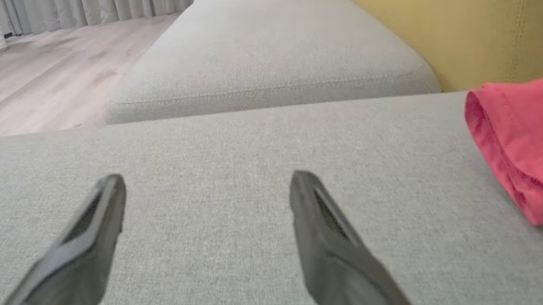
The distance between the camera and pixel (178,135) comes out to 405 millimetres.
Of pixel (353,142) and pixel (491,230), nearest the camera position is pixel (491,230).
Pixel (69,33) is at a depth of 3298 millimetres.
As far as I can tell, pixel (428,247) is 248 millimetres from the camera.
Comparing pixel (8,275) and pixel (211,84), the more distant object is pixel (211,84).
